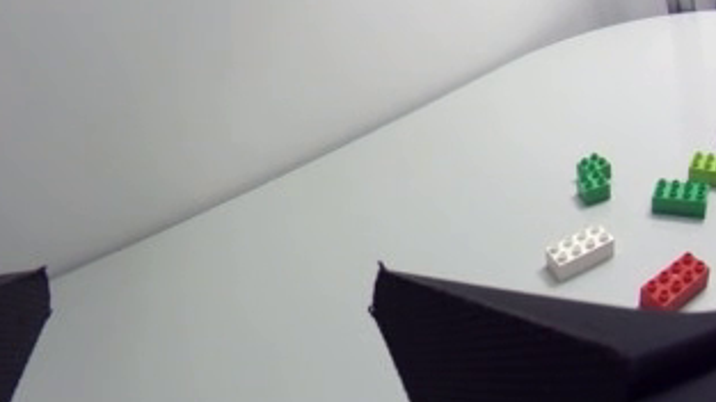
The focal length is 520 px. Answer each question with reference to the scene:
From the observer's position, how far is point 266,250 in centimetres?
67.0

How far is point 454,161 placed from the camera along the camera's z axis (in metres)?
0.728

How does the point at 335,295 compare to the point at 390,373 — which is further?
the point at 335,295

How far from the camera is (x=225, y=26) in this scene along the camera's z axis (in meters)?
0.762

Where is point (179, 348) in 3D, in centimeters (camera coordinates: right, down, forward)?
(-18.5, 16.4, 52.6)

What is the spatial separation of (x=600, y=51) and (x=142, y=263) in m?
0.900

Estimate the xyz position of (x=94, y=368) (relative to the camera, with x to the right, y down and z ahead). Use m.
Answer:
(-0.287, 0.202, 0.519)

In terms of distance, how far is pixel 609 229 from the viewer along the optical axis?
491 mm

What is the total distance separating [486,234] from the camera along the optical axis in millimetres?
559

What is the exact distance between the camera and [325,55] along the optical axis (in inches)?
33.71

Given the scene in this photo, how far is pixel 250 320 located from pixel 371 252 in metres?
0.156

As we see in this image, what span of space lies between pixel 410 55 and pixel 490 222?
45.9cm

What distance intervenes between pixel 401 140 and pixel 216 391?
522 millimetres

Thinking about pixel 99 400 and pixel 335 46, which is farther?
pixel 335 46

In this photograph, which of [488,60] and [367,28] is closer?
[367,28]

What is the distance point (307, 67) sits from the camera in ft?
2.780

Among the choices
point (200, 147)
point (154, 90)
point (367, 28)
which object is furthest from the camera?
point (367, 28)

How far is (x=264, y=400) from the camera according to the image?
43.1cm

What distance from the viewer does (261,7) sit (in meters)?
0.779

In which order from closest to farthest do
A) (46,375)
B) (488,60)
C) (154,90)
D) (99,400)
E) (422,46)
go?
(99,400)
(46,375)
(154,90)
(422,46)
(488,60)

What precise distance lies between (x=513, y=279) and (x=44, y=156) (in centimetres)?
68.6

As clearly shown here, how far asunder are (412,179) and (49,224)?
57.8 cm

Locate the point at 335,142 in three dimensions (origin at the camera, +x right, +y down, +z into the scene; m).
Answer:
(-0.040, -0.102, 0.915)
